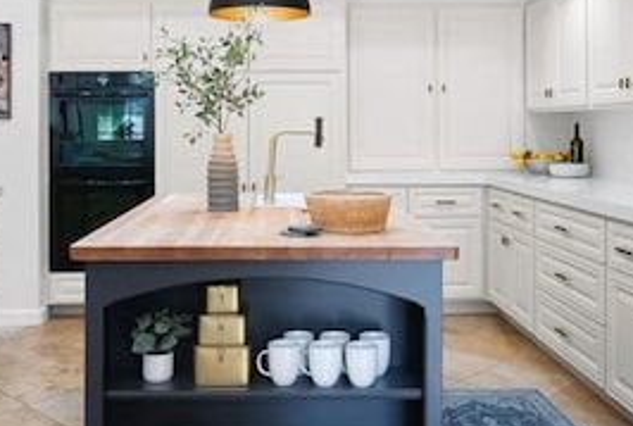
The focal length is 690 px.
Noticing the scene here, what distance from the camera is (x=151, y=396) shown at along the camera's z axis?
2.07m

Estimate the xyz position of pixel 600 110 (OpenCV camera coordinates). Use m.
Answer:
(1.79, -0.67, 4.48)

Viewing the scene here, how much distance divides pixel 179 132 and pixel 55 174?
0.88m

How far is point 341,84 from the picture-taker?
4.71 meters

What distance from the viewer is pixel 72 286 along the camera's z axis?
4717mm

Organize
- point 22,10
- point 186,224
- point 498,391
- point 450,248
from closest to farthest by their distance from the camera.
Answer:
1. point 450,248
2. point 186,224
3. point 498,391
4. point 22,10

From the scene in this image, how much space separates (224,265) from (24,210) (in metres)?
2.96

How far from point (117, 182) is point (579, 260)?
9.42ft

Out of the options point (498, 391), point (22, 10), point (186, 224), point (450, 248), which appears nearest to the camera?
point (450, 248)

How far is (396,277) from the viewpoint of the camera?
209 cm

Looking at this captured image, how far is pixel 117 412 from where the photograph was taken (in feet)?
7.41

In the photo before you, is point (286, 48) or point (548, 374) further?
point (286, 48)

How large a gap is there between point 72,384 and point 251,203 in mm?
1395

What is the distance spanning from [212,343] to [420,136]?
10.5 feet

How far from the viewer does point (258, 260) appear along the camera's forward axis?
6.73 ft

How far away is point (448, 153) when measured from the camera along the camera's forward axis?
5028mm

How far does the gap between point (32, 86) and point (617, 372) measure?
12.2ft

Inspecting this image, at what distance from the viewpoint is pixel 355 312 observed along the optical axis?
2.33 m

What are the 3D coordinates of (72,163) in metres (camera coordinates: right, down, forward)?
(-1.66, -0.35, 4.60)

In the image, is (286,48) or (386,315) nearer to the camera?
(386,315)

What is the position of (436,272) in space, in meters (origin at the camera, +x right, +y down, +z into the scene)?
(0.34, 0.16, 2.10)

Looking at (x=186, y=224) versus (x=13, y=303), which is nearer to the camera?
(x=186, y=224)

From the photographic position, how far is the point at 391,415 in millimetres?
2325
